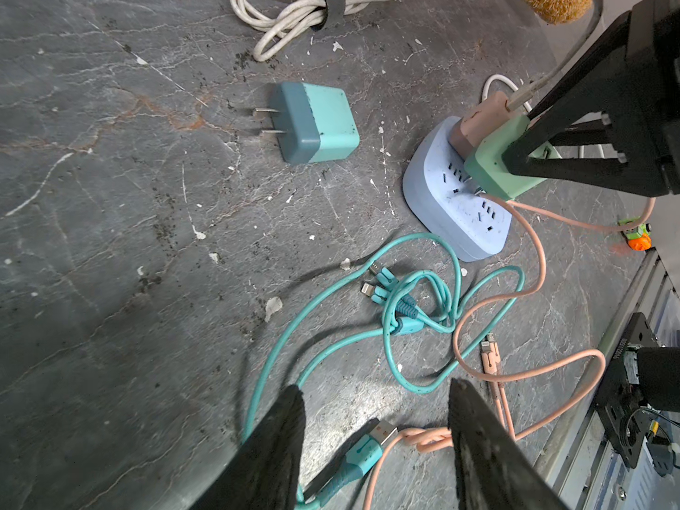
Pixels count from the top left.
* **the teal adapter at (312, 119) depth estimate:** 7.3 in.
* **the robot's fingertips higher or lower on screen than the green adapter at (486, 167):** Lower.
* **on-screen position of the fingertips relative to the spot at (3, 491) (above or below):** Above.
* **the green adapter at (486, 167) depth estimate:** 8.0 in.
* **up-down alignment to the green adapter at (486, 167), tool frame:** 1.2 in up.
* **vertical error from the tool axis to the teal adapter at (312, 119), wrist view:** 2.3 in up.
